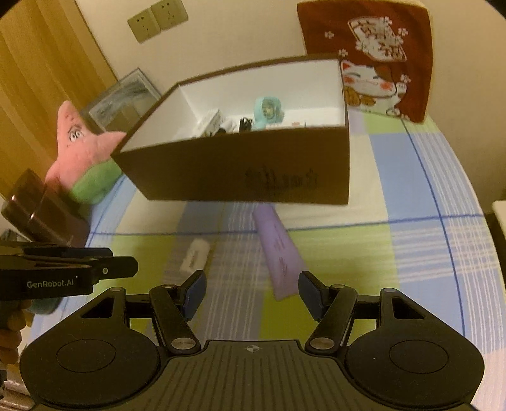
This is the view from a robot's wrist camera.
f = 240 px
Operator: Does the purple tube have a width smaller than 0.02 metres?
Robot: no
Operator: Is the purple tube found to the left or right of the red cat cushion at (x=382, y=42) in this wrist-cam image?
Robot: left
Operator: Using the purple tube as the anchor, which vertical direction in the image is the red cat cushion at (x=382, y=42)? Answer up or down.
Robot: up
